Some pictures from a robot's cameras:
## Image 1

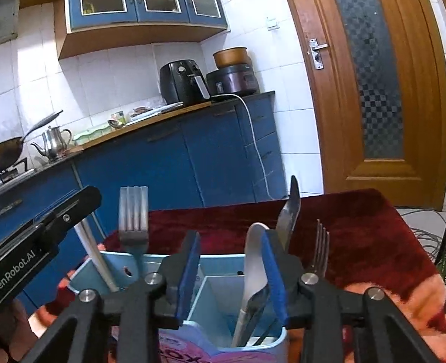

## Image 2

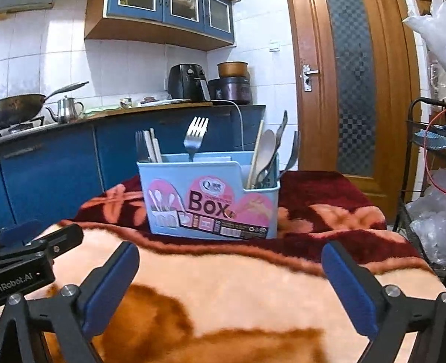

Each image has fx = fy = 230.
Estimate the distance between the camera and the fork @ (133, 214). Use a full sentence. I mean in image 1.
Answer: The camera's distance to the fork @ (133, 214) comes out to 0.188m.
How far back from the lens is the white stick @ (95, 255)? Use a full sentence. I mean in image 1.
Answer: Relative to the camera, the white stick @ (95, 255) sits at a depth of 0.202m.
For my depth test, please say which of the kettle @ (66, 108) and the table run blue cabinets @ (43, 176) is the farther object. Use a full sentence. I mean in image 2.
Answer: Ranking the kettle @ (66, 108) and the table run blue cabinets @ (43, 176) by depth, the farther comes out as the kettle.
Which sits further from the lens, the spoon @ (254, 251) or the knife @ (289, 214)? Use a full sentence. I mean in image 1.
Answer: When the knife @ (289, 214) and the spoon @ (254, 251) are compared by camera distance, the farther is the spoon.
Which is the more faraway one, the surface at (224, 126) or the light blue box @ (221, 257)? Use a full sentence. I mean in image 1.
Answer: Of the surface at (224, 126) and the light blue box @ (221, 257), the camera is farther from the surface at (224, 126).
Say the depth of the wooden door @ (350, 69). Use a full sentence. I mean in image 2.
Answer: The scene depth at the wooden door @ (350, 69) is 1.124m.
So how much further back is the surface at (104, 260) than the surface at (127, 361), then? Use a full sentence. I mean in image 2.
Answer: Measured from the camera, the surface at (104, 260) sits behind the surface at (127, 361) by 0.128m.
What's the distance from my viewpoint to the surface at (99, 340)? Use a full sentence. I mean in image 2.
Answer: The scene depth at the surface at (99, 340) is 0.135m.
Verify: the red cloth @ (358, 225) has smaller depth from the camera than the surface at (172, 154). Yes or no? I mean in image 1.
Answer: Yes.
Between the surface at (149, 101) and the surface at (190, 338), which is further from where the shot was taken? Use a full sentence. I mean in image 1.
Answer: Comparing the surface at (190, 338) with the surface at (149, 101), the object at greater depth is the surface at (149, 101).
